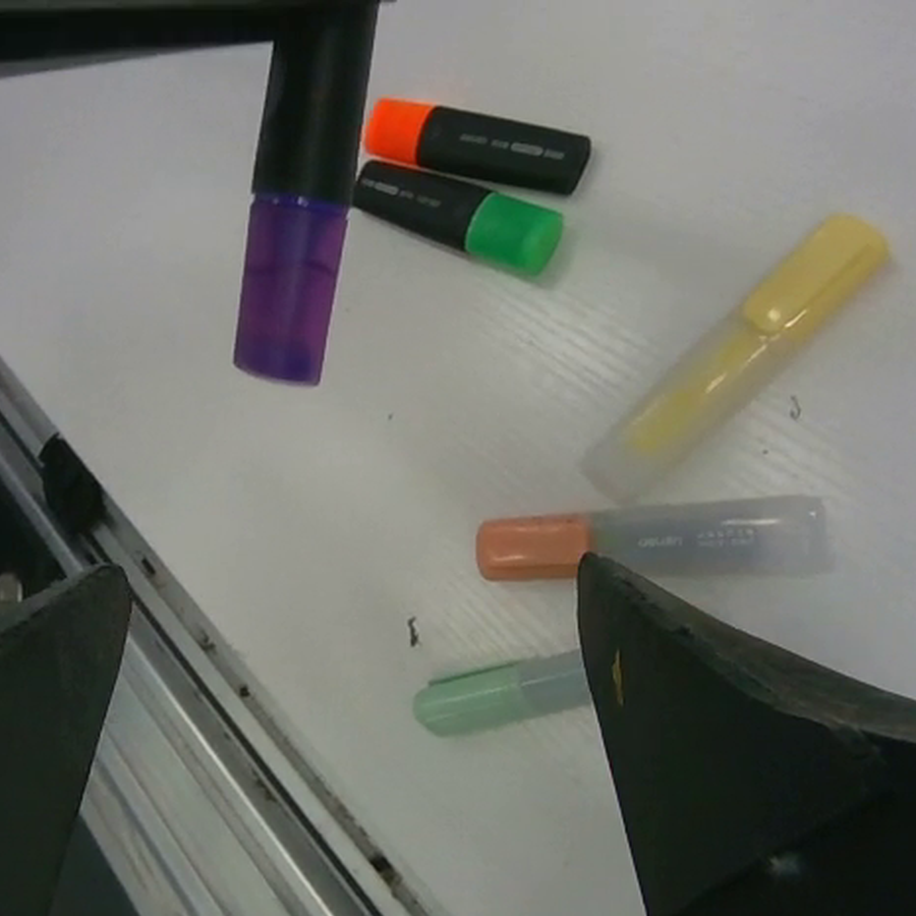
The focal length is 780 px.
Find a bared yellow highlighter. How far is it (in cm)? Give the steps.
Pixel: (734, 362)
Edges: (710, 331), (763, 384)
Apparent span = √((763 - 710)² + (384 - 331)²) = 75 px
Physical span ≈ 2.5 cm
Depth = focal length · physical span / apparent span = 780 · 2.5 / 75 = 26.0 cm
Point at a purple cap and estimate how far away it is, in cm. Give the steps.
Pixel: (291, 230)
Edges: (271, 378), (302, 196)
Apparent span = √((302 - 271)² + (378 - 196)²) = 185 px
Physical span ≈ 3.1 cm
Depth = focal length · physical span / apparent span = 780 · 3.1 / 185 = 13.1 cm
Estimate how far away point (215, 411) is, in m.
0.397
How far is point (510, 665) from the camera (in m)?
0.289
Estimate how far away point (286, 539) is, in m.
0.360
